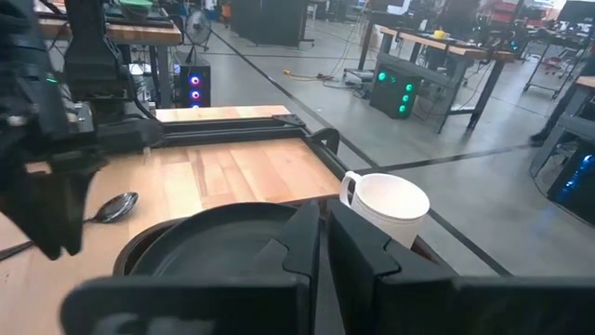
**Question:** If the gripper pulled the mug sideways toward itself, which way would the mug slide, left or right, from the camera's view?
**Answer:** Left.

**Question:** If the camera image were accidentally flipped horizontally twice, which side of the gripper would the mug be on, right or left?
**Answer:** Right.

